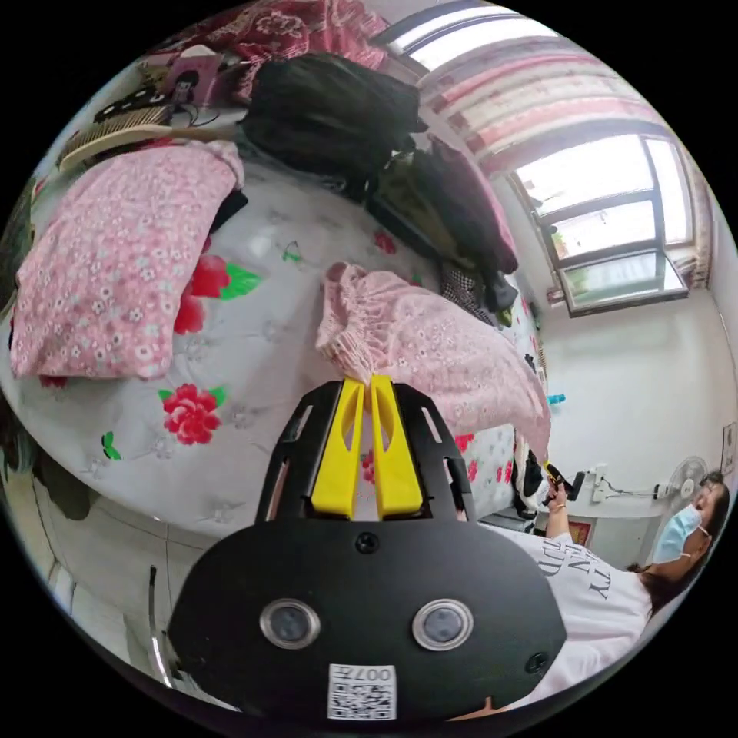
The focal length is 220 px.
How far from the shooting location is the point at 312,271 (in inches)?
13.42

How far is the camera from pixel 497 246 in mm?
419

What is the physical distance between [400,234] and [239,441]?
22.76 inches

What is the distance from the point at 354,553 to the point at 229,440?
0.263 m

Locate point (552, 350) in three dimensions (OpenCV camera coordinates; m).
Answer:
(1.882, -0.266, 1.790)

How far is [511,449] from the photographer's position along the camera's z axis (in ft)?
3.030

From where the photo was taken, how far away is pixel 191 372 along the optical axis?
0.213 metres

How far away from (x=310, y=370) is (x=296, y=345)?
43mm

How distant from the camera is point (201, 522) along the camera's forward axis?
18.5cm

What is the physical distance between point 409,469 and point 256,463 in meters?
0.258

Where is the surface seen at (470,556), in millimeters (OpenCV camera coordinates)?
(26, 47, 41)

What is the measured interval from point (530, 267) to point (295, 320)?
2183mm

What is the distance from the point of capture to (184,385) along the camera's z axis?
0.206 meters

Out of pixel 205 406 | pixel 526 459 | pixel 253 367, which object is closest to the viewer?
pixel 205 406

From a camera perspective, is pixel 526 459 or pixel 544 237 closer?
pixel 526 459

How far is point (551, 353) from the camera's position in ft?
5.881

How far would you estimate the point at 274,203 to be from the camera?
0.978 feet

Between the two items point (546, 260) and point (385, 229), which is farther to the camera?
point (546, 260)

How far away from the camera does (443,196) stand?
347mm

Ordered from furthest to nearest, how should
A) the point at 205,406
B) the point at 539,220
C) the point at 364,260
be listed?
1. the point at 539,220
2. the point at 364,260
3. the point at 205,406

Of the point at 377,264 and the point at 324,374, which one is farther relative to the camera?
the point at 377,264

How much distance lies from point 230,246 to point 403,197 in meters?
0.384

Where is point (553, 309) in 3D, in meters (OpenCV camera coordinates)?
(1.996, -0.730, 1.826)
